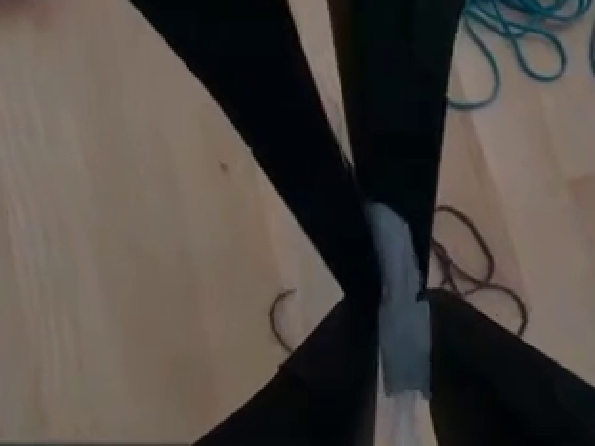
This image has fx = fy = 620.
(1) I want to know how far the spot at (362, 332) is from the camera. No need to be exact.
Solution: 9 centimetres
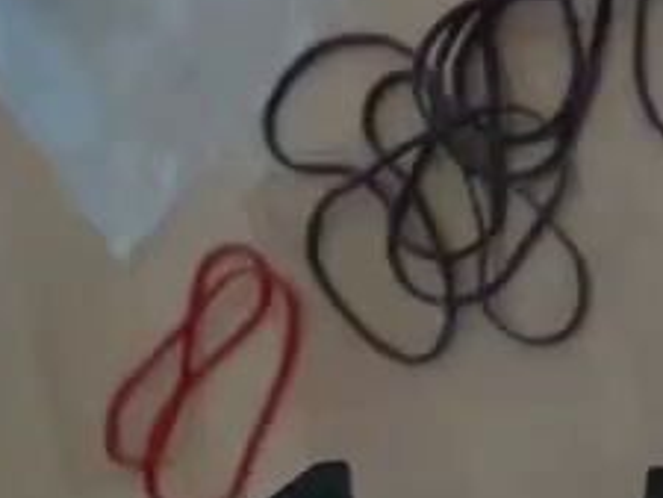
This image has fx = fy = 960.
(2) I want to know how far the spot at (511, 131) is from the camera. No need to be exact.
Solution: 23 centimetres
